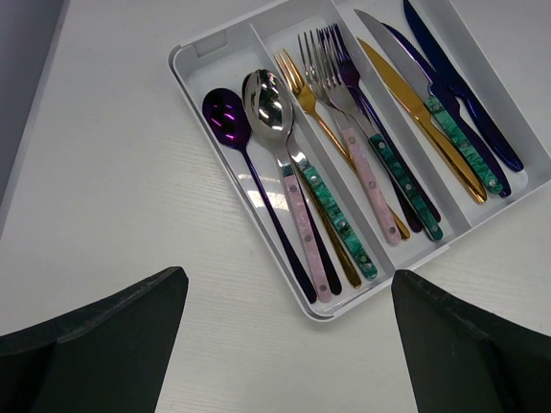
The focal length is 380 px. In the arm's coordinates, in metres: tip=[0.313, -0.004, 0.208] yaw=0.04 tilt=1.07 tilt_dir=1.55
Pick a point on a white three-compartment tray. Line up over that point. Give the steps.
White three-compartment tray: at (216, 59)
Where the gripper would land: (274, 290)
Gap right in the picture ≈ -0.060 m
Gap up in the picture ≈ 0.217 m
Picture right, in the arm's axes = (cos(yaw), sin(yaw)) = (cos(0.04), sin(0.04)) = (0.999, 0.040)
Picture up, in the arm's axes = (-sin(yaw), cos(yaw)) = (-0.040, 0.999)
Move = gap right × picture right + gap up × picture up = -0.060 × (0.999, 0.040) + 0.217 × (-0.040, 0.999) = (-0.069, 0.214) m
Goal = tip + move = (0.313, -0.004) + (-0.069, 0.214) = (0.244, 0.210) m
Distance to move = √((-0.069)² + 0.214²) = 0.225 m
Already lined up (within 0.02 m)? 0.225 ≥ 0.02, so no
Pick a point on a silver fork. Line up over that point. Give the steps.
Silver fork: at (327, 91)
Where the gripper would land: (274, 290)
Gap right in the picture ≈ 0.046 m
Gap up in the picture ≈ 0.188 m
Picture right, in the arm's axes = (cos(yaw), sin(yaw)) = (cos(0.04), sin(0.04)) = (0.999, 0.040)
Picture up, in the arm's axes = (-sin(yaw), cos(yaw)) = (-0.040, 0.999)
Move = gap right × picture right + gap up × picture up = 0.046 × (0.999, 0.040) + 0.188 × (-0.040, 0.999) = (0.038, 0.190) m
Goal = tip + move = (0.313, -0.004) + (0.038, 0.190) = (0.351, 0.186) m
Distance to move = √(0.038² + 0.190²) = 0.194 m
Already lined up (within 0.02 m)? 0.194 ≥ 0.02, so no
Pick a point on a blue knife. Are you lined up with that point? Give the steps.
Blue knife: at (435, 53)
Where the gripper would land: (274, 290)
Gap right in the picture ≈ 0.159 m
Gap up in the picture ≈ 0.241 m
Picture right, in the arm's axes = (cos(yaw), sin(yaw)) = (cos(0.04), sin(0.04)) = (0.999, 0.040)
Picture up, in the arm's axes = (-sin(yaw), cos(yaw)) = (-0.040, 0.999)
Move = gap right × picture right + gap up × picture up = 0.159 × (0.999, 0.040) + 0.241 × (-0.040, 0.999) = (0.149, 0.247) m
Goal = tip + move = (0.313, -0.004) + (0.149, 0.247) = (0.462, 0.243) m
Distance to move = √(0.149² + 0.247²) = 0.288 m
Lined up (within 0.02 m)? 0.288 ≥ 0.02, so no
